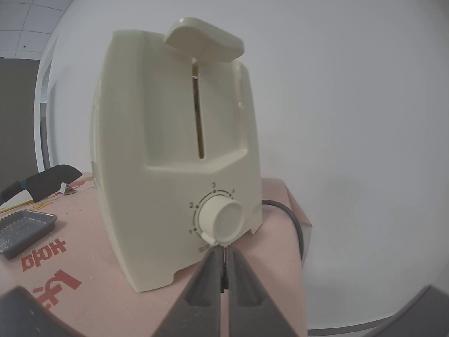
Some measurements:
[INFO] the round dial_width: 2.9 cm.
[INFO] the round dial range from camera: 8.6 cm.
